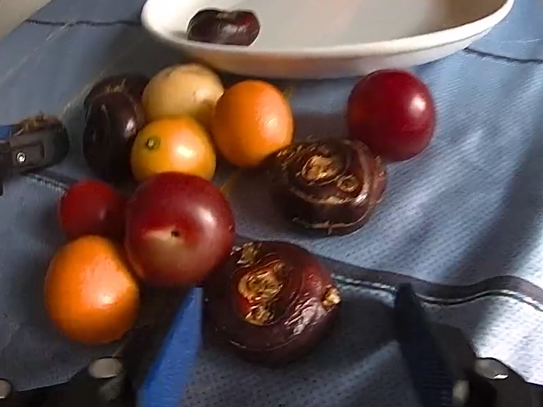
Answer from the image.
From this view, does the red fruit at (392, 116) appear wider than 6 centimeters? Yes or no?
no
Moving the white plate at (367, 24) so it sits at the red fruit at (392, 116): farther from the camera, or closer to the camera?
closer
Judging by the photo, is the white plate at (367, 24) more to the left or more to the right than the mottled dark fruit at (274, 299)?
right
